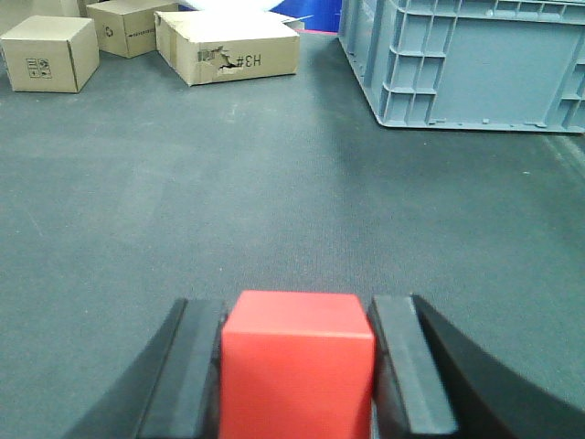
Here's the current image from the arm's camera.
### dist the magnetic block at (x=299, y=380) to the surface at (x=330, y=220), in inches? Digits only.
19.1

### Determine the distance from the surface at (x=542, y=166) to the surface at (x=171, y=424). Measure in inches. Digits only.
30.4

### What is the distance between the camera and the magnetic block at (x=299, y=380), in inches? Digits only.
3.8

